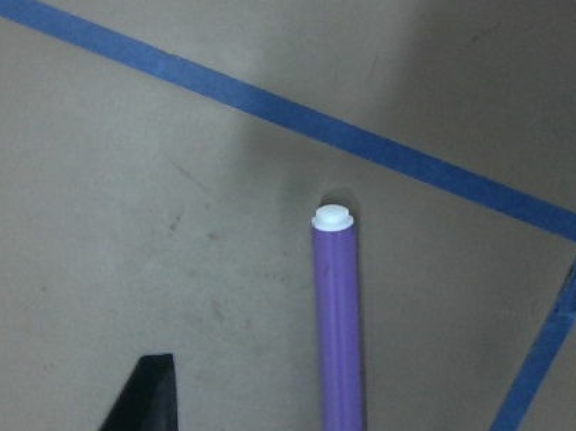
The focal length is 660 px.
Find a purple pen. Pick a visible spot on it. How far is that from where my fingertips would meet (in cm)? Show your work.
Where the fingertips would meet: pixel (374, 365), depth ≈ 16.0 cm
Purple pen: pixel (333, 221), depth ≈ 23.3 cm
Forward = object depth − fingertip depth = 23.3 − 16.0 = 7.3 cm
Right of the fingertips ≈ -0.9 cm
Down from the fingertips ≈ -2.4 cm
Distance = √(forward² + right² + down²) = √(7.3² + (-0.9)² + (-2.4)²) = 7.7 cm
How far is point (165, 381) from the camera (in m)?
0.135
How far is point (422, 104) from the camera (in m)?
0.235
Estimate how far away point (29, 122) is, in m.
0.243
